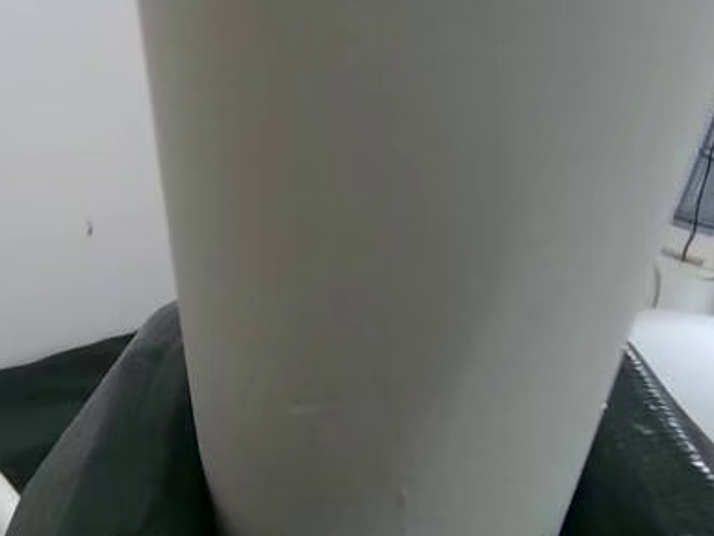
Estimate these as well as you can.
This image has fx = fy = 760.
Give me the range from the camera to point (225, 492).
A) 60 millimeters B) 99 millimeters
A
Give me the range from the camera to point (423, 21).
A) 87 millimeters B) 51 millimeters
B
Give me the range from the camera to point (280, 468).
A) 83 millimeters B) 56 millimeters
B
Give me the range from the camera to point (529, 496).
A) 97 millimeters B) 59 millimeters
B
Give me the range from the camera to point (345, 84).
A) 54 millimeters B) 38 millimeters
A
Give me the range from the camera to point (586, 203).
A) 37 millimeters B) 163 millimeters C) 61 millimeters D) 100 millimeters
C
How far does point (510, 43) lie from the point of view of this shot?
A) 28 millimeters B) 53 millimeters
B
